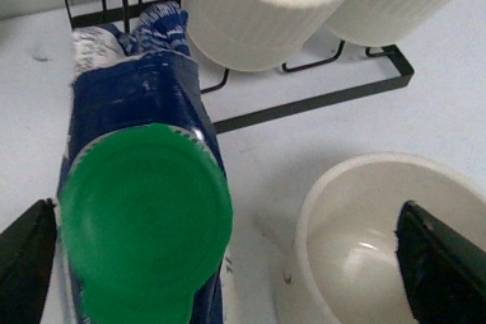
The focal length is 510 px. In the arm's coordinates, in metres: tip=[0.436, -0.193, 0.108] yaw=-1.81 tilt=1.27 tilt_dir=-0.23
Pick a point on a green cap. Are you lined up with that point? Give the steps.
Green cap: pixel (145, 243)
Spot straight below the gripper: (214, 205)
Error right in the picture: about -0.013 m
Error up in the picture: about -0.014 m
Picture right, in the arm's axes = (cos(yaw), sin(yaw)) = (cos(-1.81), sin(-1.81)) = (-0.237, -0.972)
Picture up, in the arm's axes = (-sin(yaw), cos(yaw)) = (0.972, -0.237)
Move = error right * picture right + error up * picture up = -0.013 * (-0.237, -0.972) + (-0.014) * (0.972, -0.237) = (-0.011, 0.016) m
New position = tip + move = (0.436, -0.193) + (-0.011, 0.016) = (0.425, -0.177) m
Distance to move = sqrt((-0.011)^2 + 0.016^2) = 0.019 m
Lined up (within 0.02 m)? 0.019 < 0.02, so yes
